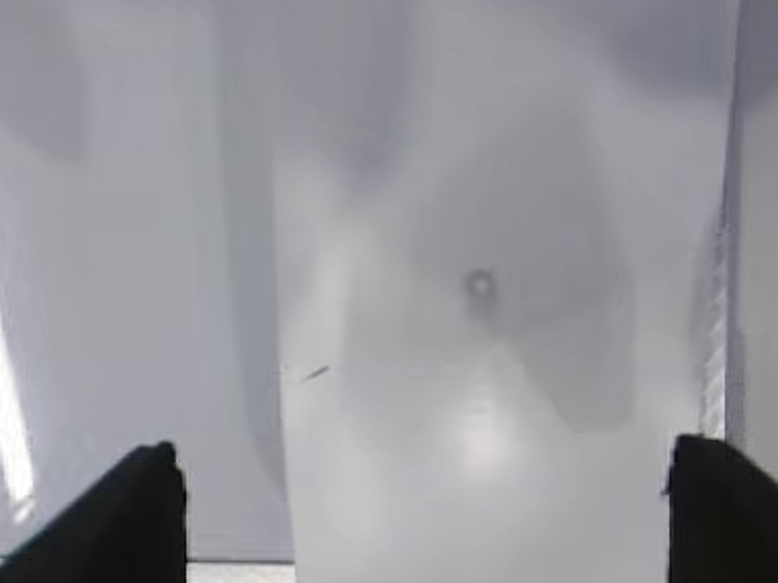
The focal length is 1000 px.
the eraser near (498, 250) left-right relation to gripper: Right.
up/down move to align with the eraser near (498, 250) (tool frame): 0.9 inches up.
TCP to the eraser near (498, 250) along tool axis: 1.0 inches.
